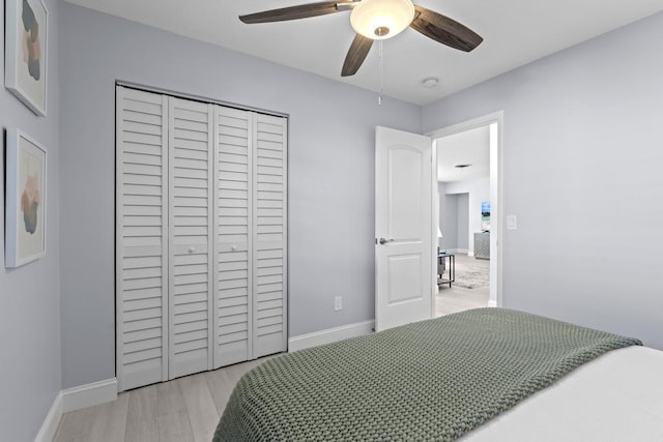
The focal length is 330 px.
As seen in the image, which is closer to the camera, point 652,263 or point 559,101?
point 652,263

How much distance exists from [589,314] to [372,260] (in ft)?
5.80

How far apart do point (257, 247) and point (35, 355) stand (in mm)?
1445

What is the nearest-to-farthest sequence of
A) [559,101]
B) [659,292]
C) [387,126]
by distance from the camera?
[659,292]
[559,101]
[387,126]

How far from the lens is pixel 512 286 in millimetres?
2846

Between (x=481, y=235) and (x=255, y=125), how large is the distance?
8408 mm

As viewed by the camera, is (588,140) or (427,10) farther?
(588,140)

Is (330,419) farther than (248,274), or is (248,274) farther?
(248,274)

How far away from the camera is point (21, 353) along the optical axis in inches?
53.4

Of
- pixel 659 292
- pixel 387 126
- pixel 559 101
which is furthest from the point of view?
pixel 387 126

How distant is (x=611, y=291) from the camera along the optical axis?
2.25 meters

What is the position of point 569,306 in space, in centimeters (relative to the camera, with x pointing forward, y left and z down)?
(248, -180, 65)

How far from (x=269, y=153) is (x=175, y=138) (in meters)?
0.72

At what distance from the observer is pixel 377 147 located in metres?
3.17

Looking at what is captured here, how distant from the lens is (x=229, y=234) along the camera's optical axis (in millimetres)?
2559

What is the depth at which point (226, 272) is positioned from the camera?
255cm

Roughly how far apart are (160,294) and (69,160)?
101cm

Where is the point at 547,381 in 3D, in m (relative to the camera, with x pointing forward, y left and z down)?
(1.07, -0.71, 0.52)

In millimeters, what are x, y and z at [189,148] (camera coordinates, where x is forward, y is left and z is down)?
(2391, 1040, -530)

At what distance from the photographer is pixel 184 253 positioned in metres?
2.38

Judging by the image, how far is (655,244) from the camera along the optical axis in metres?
2.05

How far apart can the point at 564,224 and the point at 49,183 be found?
3409 millimetres

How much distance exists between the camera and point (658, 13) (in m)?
2.05
